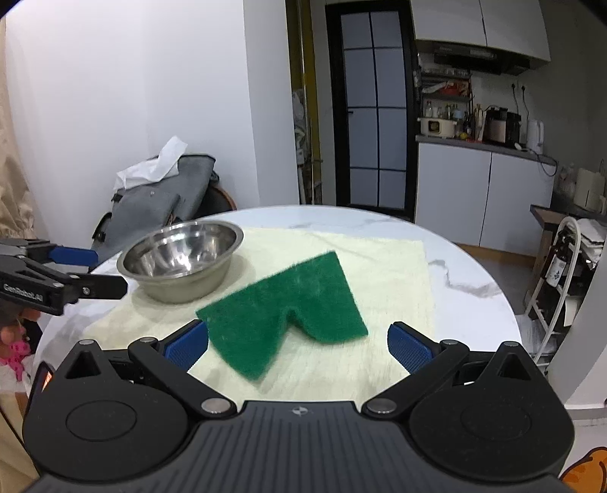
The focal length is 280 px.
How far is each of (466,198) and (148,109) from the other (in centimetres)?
175.4

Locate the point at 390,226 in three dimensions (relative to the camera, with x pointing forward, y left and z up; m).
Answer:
(0.447, -0.150, 0.054)

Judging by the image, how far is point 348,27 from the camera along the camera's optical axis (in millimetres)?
1689

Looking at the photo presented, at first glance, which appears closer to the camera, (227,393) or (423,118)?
(227,393)

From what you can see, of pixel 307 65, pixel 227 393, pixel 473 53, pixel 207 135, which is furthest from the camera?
pixel 307 65

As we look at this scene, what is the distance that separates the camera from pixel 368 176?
2.264m

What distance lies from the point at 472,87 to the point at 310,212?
1.944m

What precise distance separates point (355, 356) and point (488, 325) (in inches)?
5.47

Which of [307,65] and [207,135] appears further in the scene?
[307,65]

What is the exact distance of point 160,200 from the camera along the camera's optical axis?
0.644 m

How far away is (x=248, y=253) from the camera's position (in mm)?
383

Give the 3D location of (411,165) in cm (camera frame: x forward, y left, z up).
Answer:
(204.6, -88.9, 74.3)

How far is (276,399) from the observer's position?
177mm

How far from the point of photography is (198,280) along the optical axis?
0.260 m

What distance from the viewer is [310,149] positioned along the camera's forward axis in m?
2.122

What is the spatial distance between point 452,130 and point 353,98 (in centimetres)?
88.6

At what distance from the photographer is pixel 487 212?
150.2cm
